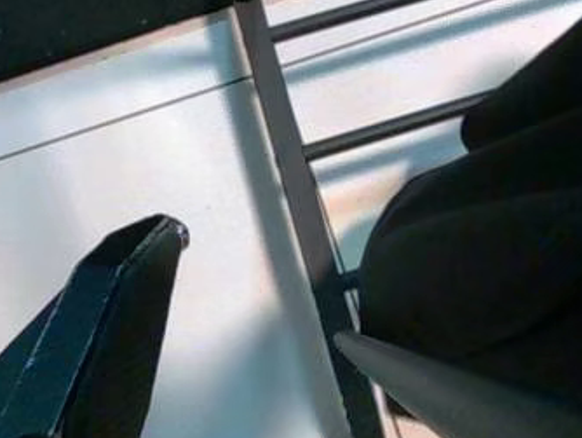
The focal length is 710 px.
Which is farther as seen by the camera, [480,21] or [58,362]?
[480,21]

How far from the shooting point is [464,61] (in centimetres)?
70.7

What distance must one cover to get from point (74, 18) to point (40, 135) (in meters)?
0.128

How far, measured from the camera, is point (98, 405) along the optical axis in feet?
0.261

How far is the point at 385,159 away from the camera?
0.708 m

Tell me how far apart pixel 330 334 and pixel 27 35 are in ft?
1.438

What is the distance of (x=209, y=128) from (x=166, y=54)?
0.093 m

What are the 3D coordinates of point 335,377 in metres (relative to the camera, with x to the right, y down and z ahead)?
(0.042, 0.145, 0.674)

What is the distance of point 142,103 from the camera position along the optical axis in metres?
0.730

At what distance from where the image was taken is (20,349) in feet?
0.264

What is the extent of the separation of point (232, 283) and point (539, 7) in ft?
1.394

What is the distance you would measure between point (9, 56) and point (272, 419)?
17.84 inches

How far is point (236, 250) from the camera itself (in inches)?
27.21

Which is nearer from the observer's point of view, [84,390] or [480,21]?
[84,390]

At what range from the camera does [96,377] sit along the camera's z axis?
7.9 cm

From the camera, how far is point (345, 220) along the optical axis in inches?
27.41

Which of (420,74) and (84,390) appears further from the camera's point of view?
(420,74)

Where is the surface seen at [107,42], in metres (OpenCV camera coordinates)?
(-0.191, -0.183, 0.734)

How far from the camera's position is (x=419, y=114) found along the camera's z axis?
2.313ft

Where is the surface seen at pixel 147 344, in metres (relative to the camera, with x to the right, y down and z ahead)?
(-0.019, 0.016, 0.098)

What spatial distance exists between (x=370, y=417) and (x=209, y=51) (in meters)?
0.397
